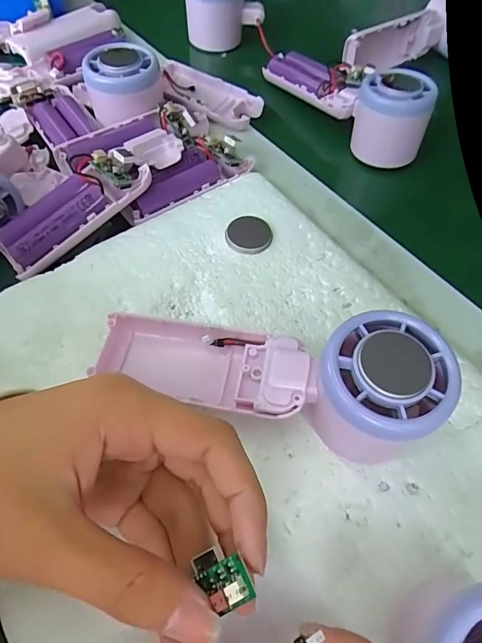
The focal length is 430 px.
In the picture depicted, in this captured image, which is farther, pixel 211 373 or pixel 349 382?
pixel 211 373

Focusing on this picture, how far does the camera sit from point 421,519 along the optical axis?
7.80 inches

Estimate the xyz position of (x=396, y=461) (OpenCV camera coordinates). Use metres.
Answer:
(0.076, 0.068, 0.211)

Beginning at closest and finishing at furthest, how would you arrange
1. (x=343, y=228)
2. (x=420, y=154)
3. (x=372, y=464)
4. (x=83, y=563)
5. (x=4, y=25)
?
(x=83, y=563) < (x=372, y=464) < (x=343, y=228) < (x=420, y=154) < (x=4, y=25)

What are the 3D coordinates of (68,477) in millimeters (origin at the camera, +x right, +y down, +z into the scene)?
(-58, 52, 147)

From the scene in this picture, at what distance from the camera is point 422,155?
1.154 ft

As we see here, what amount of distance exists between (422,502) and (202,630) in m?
0.116

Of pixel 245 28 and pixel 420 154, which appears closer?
pixel 420 154

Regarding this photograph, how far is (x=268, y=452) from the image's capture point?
0.692 ft

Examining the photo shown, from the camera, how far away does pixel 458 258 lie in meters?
0.587

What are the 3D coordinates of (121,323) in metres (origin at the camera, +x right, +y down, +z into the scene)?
(-0.063, 0.001, 0.229)

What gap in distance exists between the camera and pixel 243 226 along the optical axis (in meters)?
0.287

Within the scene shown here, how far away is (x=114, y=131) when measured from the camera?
1.018ft

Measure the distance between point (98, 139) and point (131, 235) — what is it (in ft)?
0.264

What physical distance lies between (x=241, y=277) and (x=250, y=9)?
1.000 ft

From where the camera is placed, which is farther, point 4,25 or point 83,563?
point 4,25

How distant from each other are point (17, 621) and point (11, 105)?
348mm

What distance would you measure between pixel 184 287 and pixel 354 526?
0.157 meters

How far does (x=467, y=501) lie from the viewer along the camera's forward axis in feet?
0.662

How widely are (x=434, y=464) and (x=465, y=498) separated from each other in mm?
19

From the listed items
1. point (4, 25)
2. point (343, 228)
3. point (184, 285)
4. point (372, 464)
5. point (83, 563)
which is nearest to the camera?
point (83, 563)

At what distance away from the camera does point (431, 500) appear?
202 millimetres

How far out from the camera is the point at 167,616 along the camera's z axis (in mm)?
139
